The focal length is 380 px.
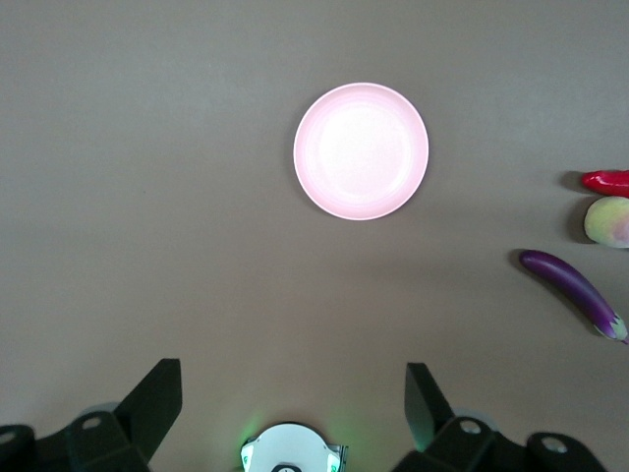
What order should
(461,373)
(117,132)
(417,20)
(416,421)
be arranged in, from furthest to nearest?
1. (461,373)
2. (117,132)
3. (417,20)
4. (416,421)

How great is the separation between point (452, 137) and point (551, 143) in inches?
5.90

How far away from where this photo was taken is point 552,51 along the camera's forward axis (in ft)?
1.764

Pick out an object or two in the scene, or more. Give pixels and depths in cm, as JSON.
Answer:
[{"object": "pink plate", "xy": [361, 150], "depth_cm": 57.5}]

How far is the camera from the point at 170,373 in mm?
140

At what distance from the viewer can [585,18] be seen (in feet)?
1.726

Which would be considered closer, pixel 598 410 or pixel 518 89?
pixel 518 89

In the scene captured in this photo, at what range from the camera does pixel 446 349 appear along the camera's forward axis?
0.656m

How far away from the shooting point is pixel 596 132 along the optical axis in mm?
562

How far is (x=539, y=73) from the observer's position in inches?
21.46

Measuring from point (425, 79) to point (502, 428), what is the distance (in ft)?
2.025

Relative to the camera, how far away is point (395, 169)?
0.579m

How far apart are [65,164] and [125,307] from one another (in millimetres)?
255

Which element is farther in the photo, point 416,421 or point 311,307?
point 311,307

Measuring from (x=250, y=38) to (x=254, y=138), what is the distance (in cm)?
14.0

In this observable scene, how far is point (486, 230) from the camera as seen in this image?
0.604 m

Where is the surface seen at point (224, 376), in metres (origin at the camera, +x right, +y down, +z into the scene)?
(-0.169, 0.247, 0.689)

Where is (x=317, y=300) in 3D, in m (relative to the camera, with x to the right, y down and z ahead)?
(0.001, 0.102, 0.645)
